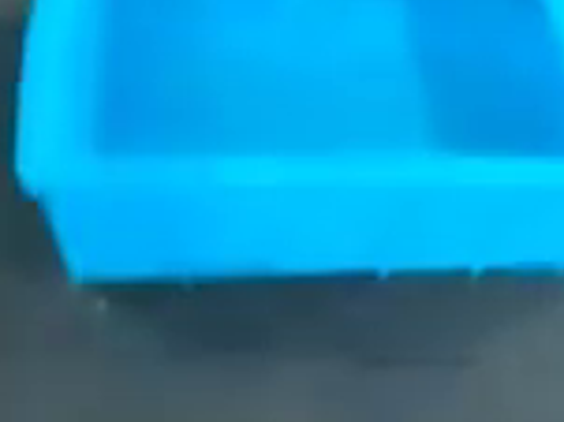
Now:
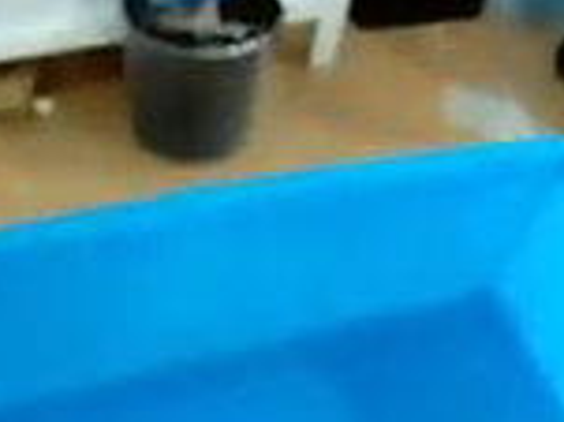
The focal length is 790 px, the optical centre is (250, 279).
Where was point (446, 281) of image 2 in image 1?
out of view
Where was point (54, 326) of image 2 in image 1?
out of view
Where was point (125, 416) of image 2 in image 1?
out of view
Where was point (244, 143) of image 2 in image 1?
out of view
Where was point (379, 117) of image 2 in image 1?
out of view
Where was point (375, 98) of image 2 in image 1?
out of view
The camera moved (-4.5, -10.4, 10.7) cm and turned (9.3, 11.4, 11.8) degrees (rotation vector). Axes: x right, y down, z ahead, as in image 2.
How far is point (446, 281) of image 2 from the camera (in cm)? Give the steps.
In image 1: out of view, so can't triangulate
Estimated depth ≈ 25.6 cm
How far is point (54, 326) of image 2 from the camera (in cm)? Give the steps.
In image 1: out of view, so can't triangulate
Estimated depth ≈ 20.5 cm
